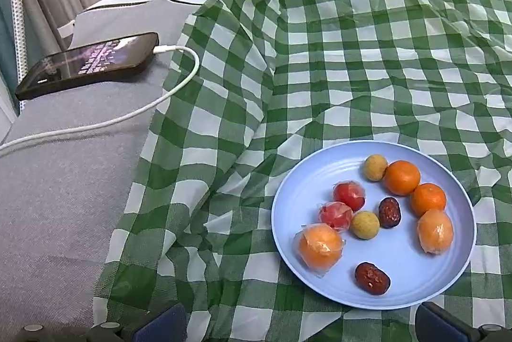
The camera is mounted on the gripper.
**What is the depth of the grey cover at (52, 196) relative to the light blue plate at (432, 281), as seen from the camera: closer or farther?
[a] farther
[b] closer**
[b] closer

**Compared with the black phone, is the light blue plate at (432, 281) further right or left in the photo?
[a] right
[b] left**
[a] right

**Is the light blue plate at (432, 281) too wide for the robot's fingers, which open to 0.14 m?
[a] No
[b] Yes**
[b] Yes

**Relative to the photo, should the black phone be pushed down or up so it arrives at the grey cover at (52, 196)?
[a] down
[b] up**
[a] down

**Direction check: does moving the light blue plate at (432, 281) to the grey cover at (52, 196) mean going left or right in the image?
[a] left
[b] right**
[a] left

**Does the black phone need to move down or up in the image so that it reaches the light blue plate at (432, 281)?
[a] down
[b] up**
[a] down

